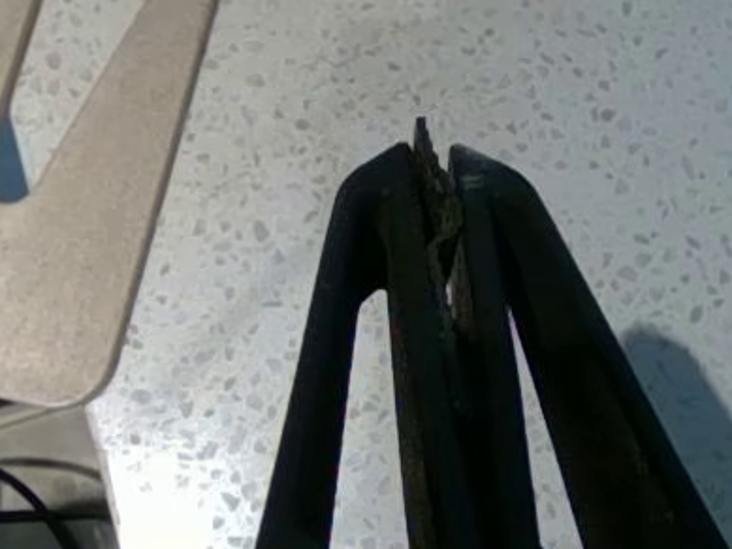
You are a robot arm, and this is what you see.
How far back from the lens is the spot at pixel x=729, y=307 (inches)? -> 11.6
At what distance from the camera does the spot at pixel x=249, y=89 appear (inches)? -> 12.1
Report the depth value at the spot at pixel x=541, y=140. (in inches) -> 11.9
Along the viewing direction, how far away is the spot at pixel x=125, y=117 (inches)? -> 12.0
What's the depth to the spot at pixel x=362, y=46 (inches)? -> 12.2
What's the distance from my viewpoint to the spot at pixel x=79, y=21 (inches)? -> 12.5
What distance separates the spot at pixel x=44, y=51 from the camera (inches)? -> 12.4
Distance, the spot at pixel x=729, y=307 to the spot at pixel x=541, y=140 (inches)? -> 2.4
